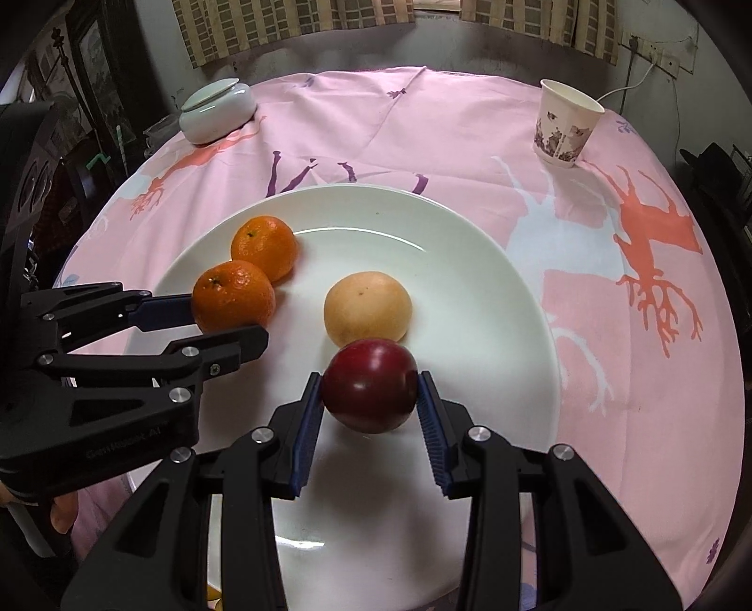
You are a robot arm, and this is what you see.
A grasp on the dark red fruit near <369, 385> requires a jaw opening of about 3.7 centimeters.
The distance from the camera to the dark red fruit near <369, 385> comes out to 10.2 centimeters.
